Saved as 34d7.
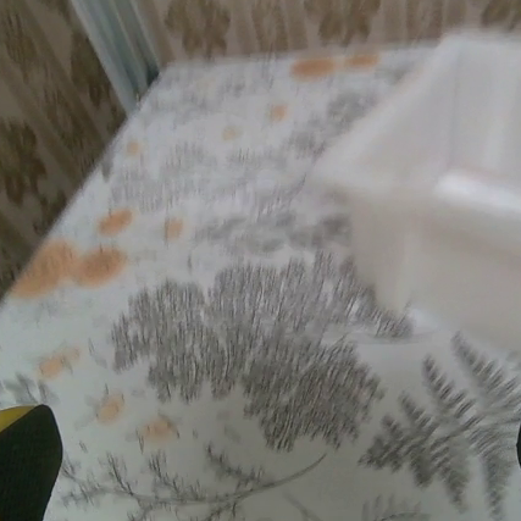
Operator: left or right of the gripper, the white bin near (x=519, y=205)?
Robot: right
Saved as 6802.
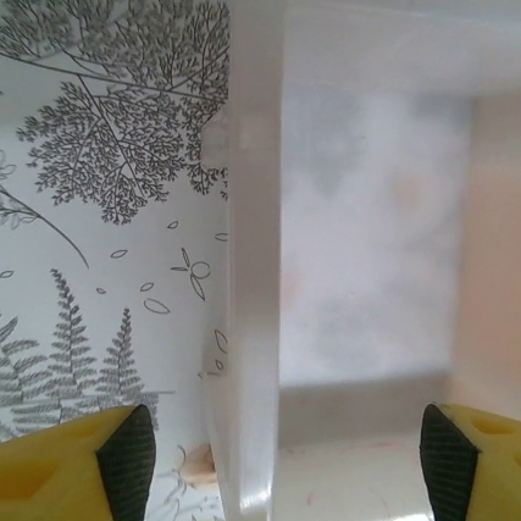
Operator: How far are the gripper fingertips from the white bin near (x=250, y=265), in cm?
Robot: 3.4cm
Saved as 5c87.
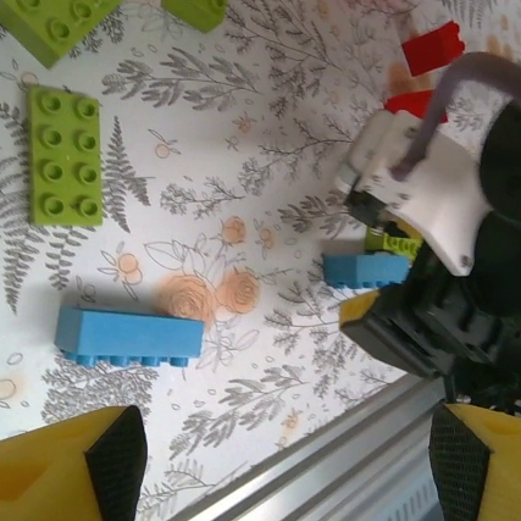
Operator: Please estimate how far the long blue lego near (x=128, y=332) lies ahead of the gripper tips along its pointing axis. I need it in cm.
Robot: 11.2cm
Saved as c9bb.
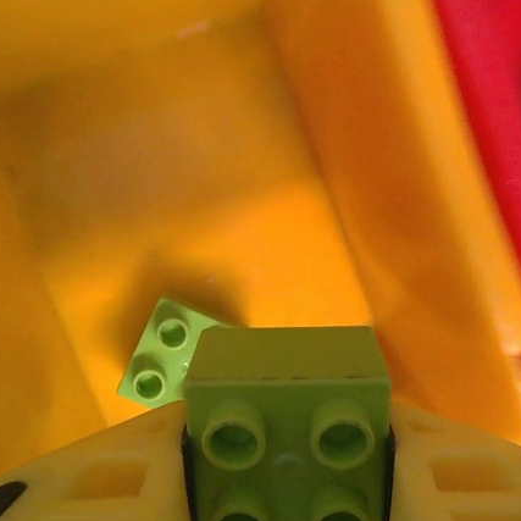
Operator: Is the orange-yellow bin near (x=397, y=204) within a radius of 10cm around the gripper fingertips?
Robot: yes
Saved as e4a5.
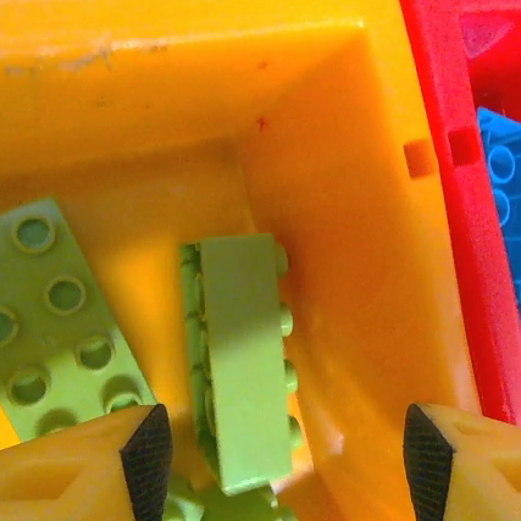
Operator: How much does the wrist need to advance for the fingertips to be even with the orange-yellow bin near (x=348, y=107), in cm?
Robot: 2.9cm
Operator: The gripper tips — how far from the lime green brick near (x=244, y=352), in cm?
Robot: 2.9cm
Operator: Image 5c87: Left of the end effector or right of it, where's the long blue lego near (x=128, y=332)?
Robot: left
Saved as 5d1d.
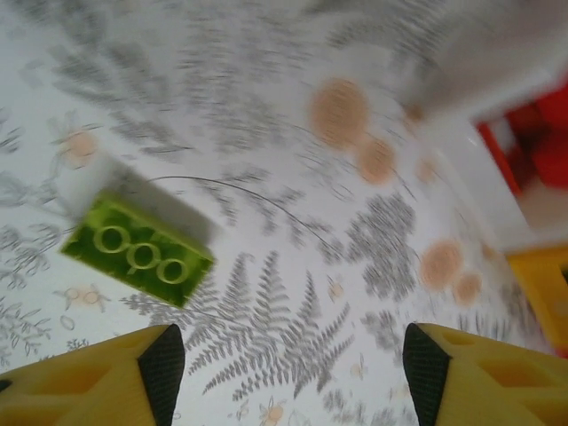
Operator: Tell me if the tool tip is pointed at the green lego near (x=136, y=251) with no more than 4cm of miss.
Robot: no
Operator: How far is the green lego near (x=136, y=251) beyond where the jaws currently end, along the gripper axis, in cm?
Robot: 7.1cm
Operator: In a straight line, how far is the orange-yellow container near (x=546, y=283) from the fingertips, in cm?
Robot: 25.6cm
